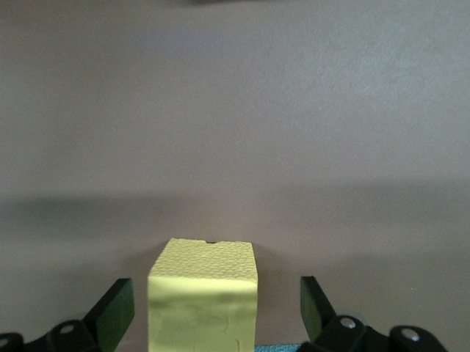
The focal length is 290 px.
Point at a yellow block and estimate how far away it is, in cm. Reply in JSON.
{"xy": [203, 282], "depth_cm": 14.5}
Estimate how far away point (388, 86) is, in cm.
19.5
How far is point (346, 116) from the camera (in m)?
0.197
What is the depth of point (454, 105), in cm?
19.7
